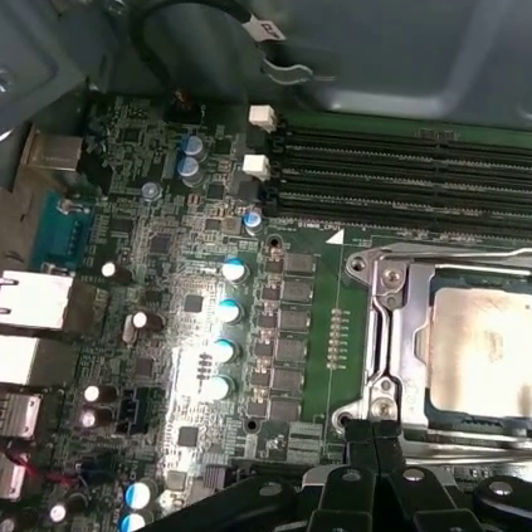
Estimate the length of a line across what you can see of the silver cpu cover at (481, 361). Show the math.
True size ≈ 7.4 cm
Edge pixels: (477, 462), (487, 253)
Size in the image = sqrt((487 - 477)^2 + (462 - 253)^2) = 209 px
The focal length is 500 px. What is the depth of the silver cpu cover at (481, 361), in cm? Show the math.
Distance from the camera = focal length * true size / size in the image = 500 * 7.4 / 209 = 17.7 cm
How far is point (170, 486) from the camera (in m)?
0.17
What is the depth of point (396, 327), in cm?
17.7
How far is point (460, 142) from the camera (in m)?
0.20
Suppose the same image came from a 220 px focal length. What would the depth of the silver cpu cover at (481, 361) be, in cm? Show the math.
Distance from the camera = focal length * true size / size in the image = 220 * 7.4 / 209 = 7.8 cm
